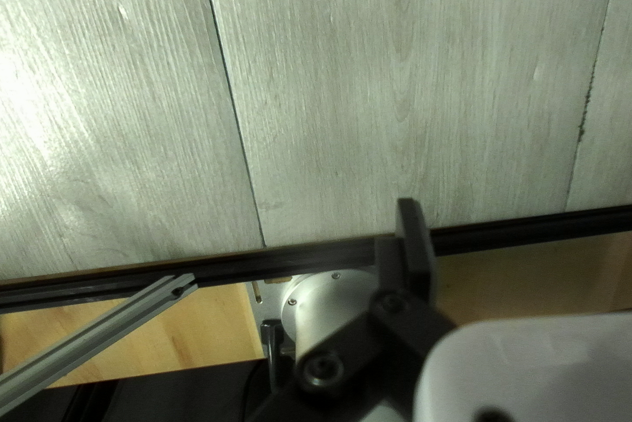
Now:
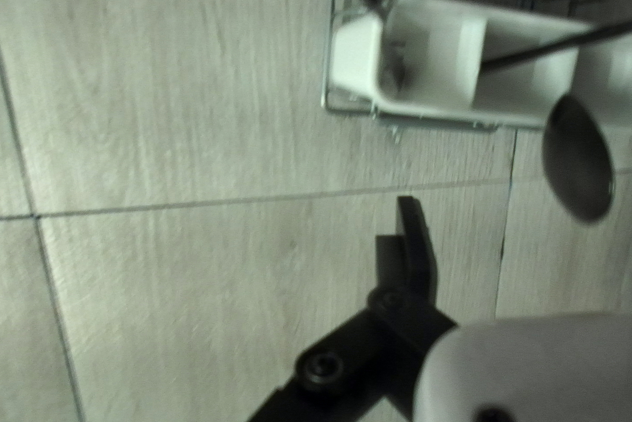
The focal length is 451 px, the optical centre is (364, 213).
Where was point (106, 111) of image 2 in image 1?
out of view
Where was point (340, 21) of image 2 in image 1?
out of view
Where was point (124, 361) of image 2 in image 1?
[249, 46]
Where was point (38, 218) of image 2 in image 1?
out of view
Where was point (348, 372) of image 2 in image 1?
on the gripper
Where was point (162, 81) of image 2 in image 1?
out of view
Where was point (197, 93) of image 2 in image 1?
out of view
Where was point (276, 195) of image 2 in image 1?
out of view
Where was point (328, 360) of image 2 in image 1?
on the gripper
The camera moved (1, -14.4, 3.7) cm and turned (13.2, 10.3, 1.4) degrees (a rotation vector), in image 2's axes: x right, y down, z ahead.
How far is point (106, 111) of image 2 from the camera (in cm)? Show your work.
Match in image 1: out of view, so can't triangulate
Estimated depth ≈ 25.3 cm
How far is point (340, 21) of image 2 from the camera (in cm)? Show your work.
Match in image 1: out of view, so can't triangulate
Estimated depth ≈ 27.2 cm
